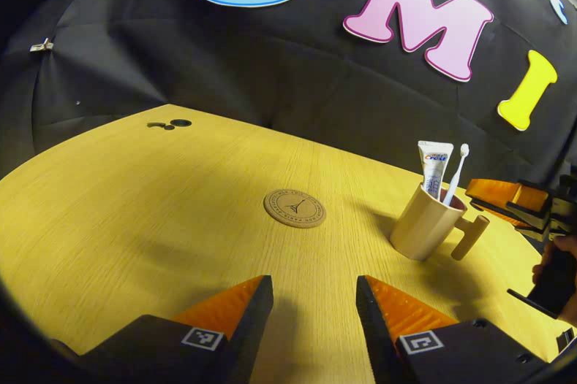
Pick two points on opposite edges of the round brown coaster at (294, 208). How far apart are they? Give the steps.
Actual size ≈ 9.1 cm
Edges: (264, 199), (325, 217)
Size in pixels = √((325 - 264)² + (217 - 199)²) = 64 px
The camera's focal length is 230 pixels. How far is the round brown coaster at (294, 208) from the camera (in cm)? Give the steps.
Distance from the camera = focal length · actual size / size in pixels = 230 · 9.1 / 64 = 32.7 cm
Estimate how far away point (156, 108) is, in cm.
51.7
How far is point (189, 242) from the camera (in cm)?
20.7
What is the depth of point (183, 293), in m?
0.152
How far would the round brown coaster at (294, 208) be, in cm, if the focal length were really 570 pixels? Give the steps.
Distance from the camera = focal length · actual size / size in pixels = 570 · 9.1 / 64 = 81.0 cm
